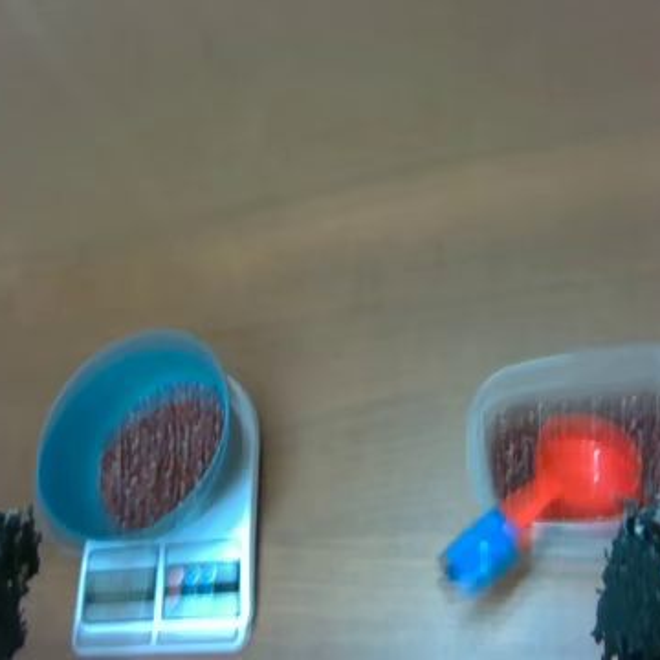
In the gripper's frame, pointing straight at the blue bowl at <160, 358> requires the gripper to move down.
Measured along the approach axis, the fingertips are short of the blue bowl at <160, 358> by 376 mm.
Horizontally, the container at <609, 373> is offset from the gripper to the right.
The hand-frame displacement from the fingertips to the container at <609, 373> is 193 mm to the right, 127 mm down and 287 mm forward.
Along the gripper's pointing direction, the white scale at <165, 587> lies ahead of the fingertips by 267 mm.
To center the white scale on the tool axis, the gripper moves 127 mm to the left and 309 mm down.
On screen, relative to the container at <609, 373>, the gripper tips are lower.
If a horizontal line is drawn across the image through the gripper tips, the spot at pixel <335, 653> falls below it.
